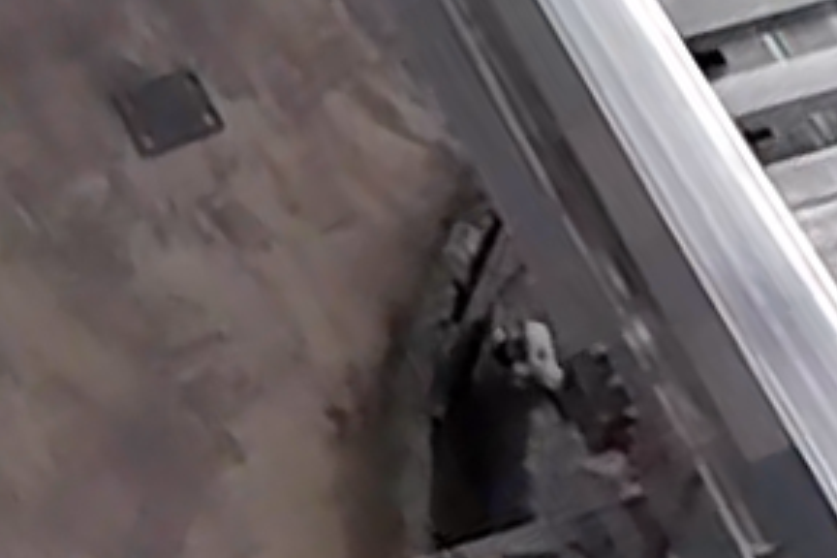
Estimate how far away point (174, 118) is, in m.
1.817
